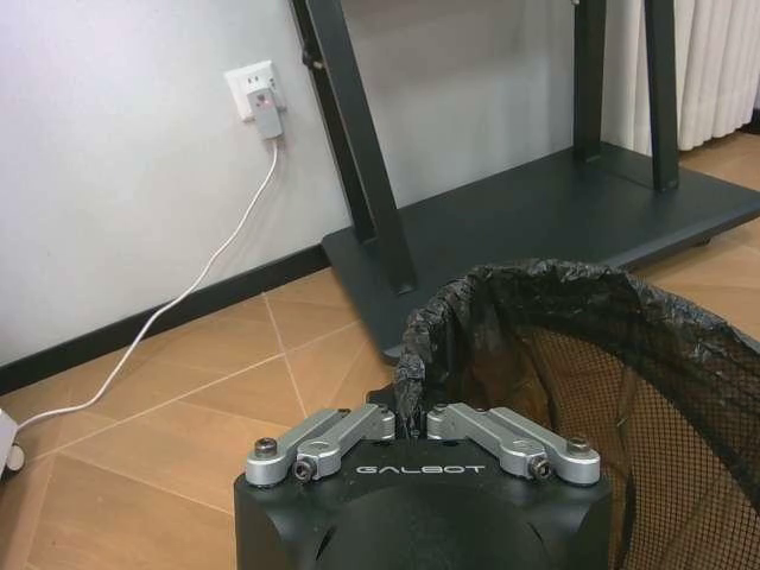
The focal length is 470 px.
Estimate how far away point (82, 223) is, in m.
0.843
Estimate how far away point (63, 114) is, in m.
0.754
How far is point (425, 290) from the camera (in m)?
0.762
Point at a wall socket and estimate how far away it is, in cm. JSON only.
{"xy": [246, 80], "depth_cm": 82.0}
